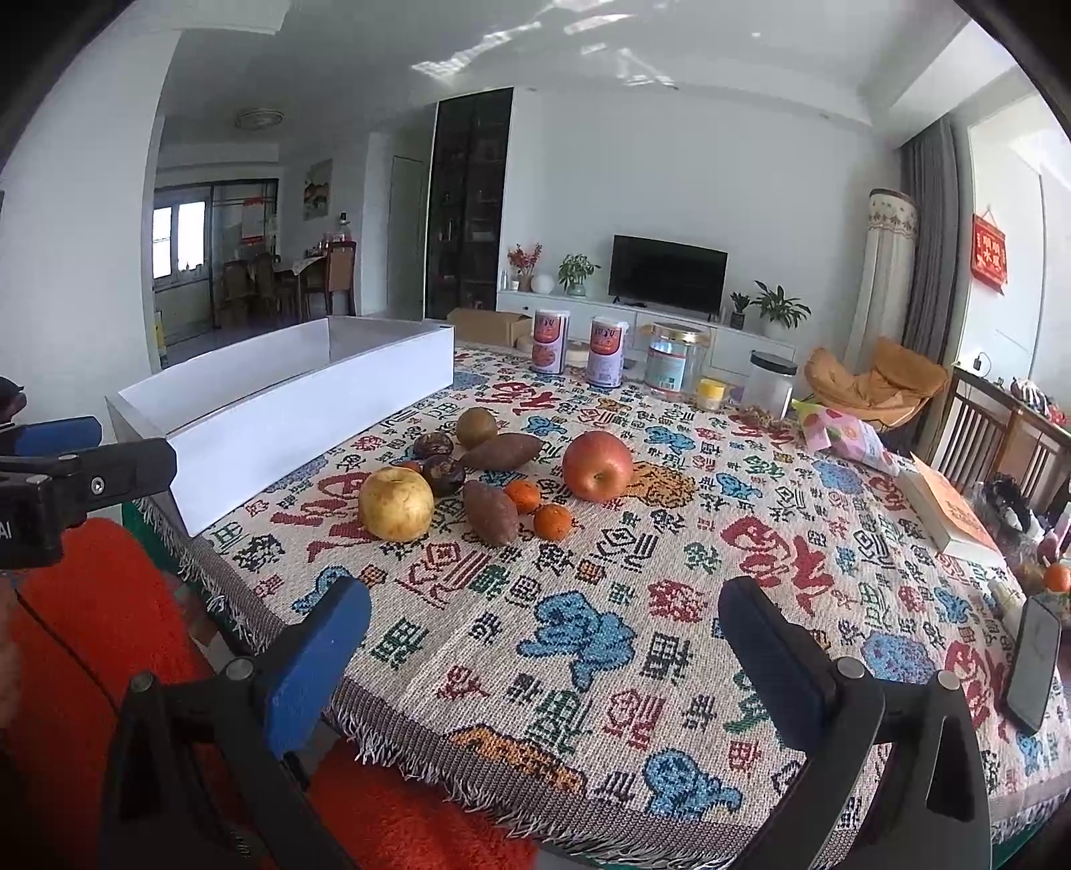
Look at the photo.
10 centimetres wide hole, the red apple pass or not
Yes.
In this picture, how far from the camera is the white-walled box? Answer in centimeters. Spell it out.
Thirty-two centimetres.
Distance of the red apple from the lens? Answer in centimeters. Spell it out.
Thirty-seven centimetres.
How far are the white-walled box located at <247, 412> and the red apple located at <596, 463> from each other? Answer in centimeters. Spell it out.
Thirty-four centimetres.
